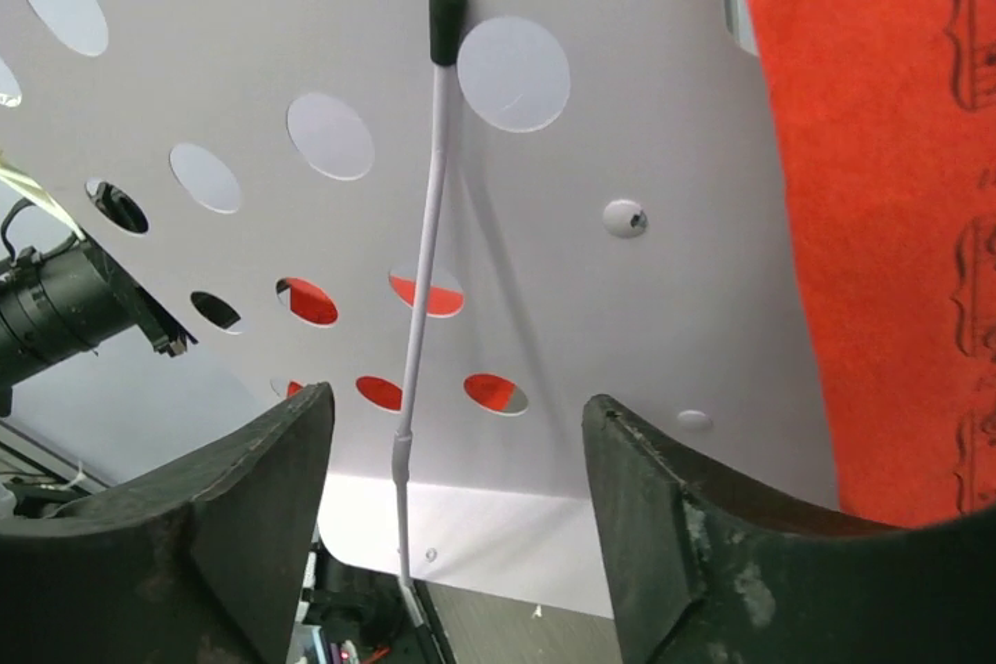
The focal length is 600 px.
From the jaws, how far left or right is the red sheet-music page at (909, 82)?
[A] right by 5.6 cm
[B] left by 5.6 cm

[A] right by 5.6 cm

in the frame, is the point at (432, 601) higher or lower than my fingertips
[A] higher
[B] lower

[B] lower

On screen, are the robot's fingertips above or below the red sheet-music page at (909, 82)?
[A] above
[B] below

[B] below

